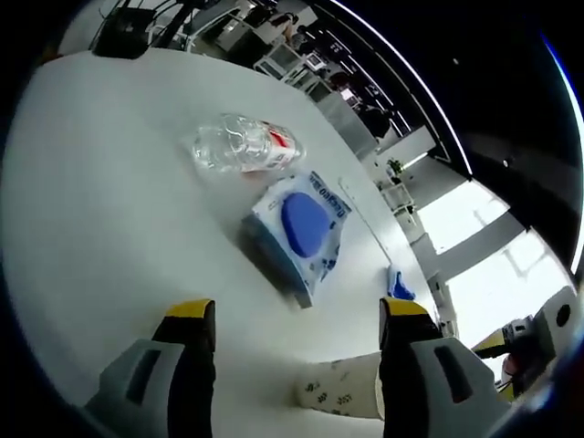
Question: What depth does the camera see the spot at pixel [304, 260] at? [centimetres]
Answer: 21.5 centimetres

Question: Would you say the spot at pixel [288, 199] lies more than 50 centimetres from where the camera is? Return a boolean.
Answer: false

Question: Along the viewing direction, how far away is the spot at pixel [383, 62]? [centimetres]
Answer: 355.7 centimetres

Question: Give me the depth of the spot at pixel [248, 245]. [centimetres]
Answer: 17.4 centimetres

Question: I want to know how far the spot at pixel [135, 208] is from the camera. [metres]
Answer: 0.104 metres

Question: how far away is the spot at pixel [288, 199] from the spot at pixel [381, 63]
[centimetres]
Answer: 585.5 centimetres

